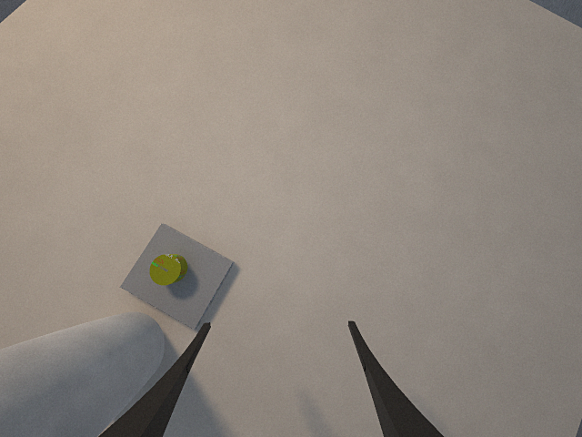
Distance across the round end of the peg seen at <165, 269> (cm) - 3.1 centimetres
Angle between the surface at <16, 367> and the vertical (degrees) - 0 degrees
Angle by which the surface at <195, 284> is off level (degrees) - 0 degrees
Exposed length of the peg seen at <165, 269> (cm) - 1.5 centimetres
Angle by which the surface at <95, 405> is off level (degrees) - 89 degrees
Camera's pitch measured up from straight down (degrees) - 10 degrees
